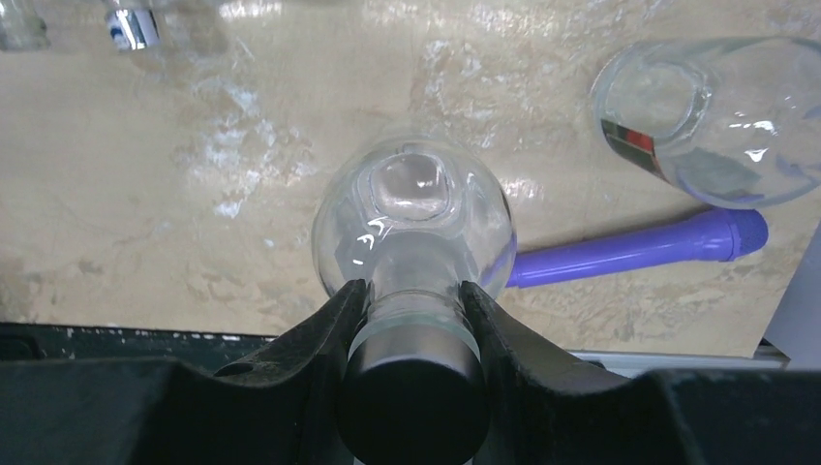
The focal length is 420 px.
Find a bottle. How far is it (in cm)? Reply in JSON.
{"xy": [708, 104], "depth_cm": 22.4}
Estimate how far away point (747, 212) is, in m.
0.36
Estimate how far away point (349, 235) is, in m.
0.17
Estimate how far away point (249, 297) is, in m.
0.42
